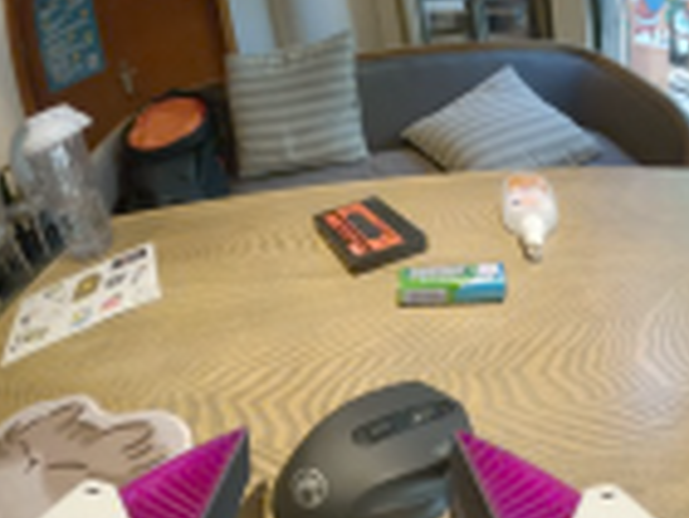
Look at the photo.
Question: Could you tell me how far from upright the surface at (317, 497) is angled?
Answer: About 58°

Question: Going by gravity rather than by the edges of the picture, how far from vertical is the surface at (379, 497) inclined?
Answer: About 49°

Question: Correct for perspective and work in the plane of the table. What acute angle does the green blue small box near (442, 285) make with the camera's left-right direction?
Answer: About 10°

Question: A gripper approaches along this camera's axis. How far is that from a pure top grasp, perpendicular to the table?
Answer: About 60°

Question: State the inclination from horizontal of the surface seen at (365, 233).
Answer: About 0°

